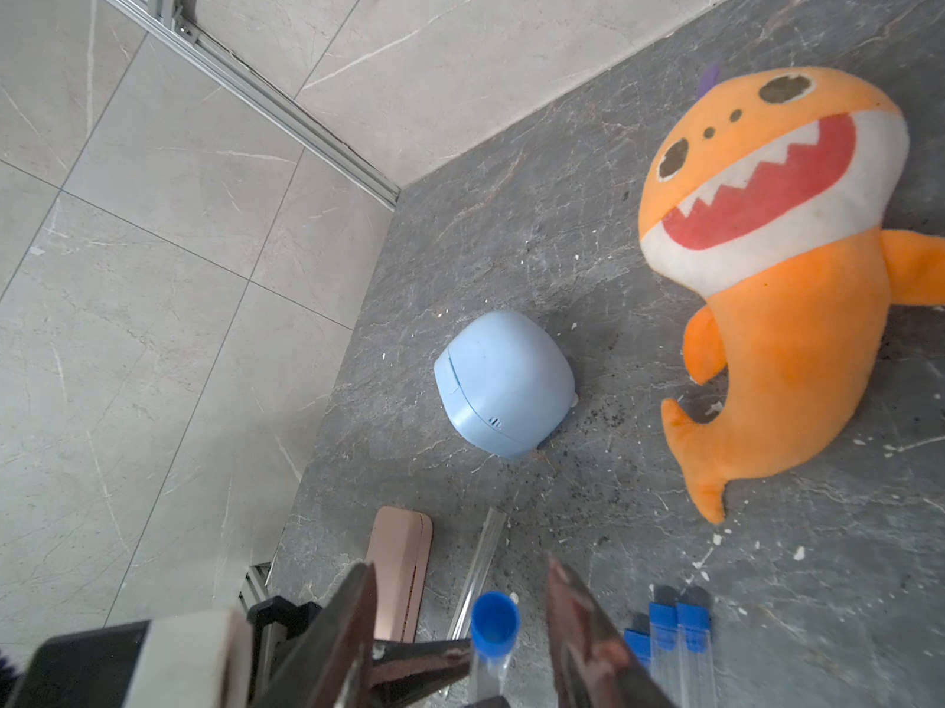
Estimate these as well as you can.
[request] Relative to the gripper, how far over to the left or right is the orange shark plush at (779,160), in m?
[reply] Right 0.148 metres.
[request] Find the gripper displacement, left-right and up-down in the camera view, that aligns it with the blue stopper at (495,618). Answer in m.
[reply] Right 0.009 metres, then down 0.039 metres.
[request] For the tool to point directly at the orange shark plush, does it move up or down in the camera picture?
[reply] Up.
